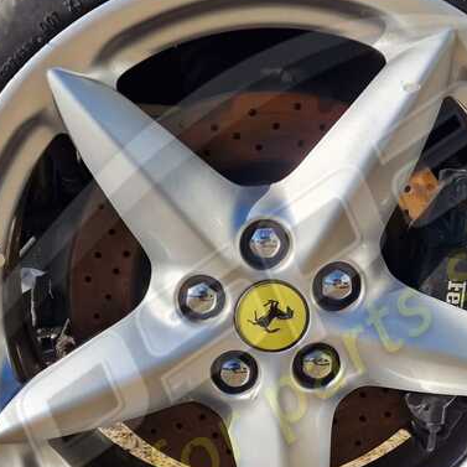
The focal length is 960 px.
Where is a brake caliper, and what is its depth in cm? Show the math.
Location: (446, 273)
Endpoints: (432, 450), (449, 169)
Size in pixels = √((449 − 432)² + (450 − 169)²) = 282 px
Physical size ≈ 23.3 cm
Distance from the camera = focal length × physical size / size in pixels = 960 × 23.3 / 282 = 79.3 cm
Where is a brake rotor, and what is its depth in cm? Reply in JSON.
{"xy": [120, 261], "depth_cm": 81.4}
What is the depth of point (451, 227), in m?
0.797
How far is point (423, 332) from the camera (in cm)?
73.5
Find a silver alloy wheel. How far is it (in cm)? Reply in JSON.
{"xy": [317, 237], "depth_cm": 71.1}
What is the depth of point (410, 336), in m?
0.733
